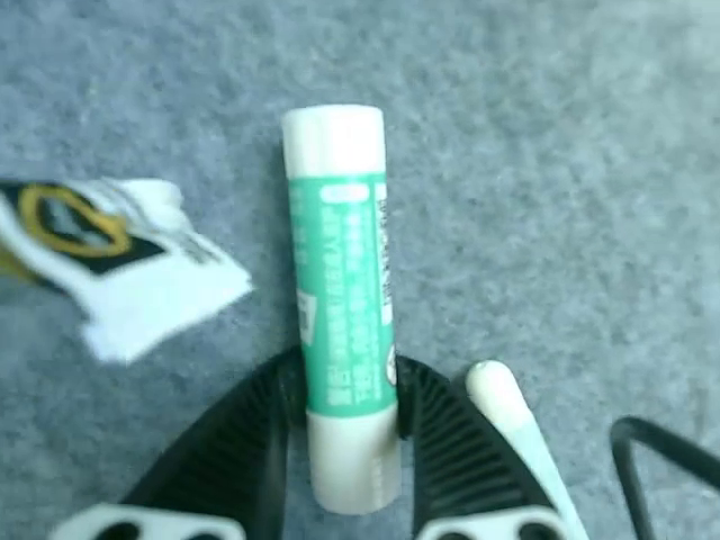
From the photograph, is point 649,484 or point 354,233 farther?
point 649,484

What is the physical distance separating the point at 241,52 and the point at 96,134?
0.115 ft

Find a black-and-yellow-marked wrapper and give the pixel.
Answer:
(125, 259)

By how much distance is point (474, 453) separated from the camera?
9.1cm

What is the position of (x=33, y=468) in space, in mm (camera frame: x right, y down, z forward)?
(-85, 49, 126)

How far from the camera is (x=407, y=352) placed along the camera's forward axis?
0.391 ft

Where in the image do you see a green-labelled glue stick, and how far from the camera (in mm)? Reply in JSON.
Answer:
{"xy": [339, 282], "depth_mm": 100}

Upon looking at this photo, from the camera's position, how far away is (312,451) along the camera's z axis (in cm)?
11.2

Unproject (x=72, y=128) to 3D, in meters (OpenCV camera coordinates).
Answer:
(-0.062, -0.029, 0.106)

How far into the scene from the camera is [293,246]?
10.8 centimetres

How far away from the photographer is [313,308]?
0.103 metres

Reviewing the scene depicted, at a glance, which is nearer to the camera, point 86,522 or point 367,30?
point 86,522

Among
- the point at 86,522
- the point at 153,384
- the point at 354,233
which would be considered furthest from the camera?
the point at 153,384

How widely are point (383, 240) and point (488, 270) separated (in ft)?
0.087

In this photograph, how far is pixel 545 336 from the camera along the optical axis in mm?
118

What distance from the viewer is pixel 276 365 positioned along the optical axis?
0.364 feet

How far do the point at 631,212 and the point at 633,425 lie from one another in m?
0.052

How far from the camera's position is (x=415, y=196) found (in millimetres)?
110

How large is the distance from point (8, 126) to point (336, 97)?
69 mm
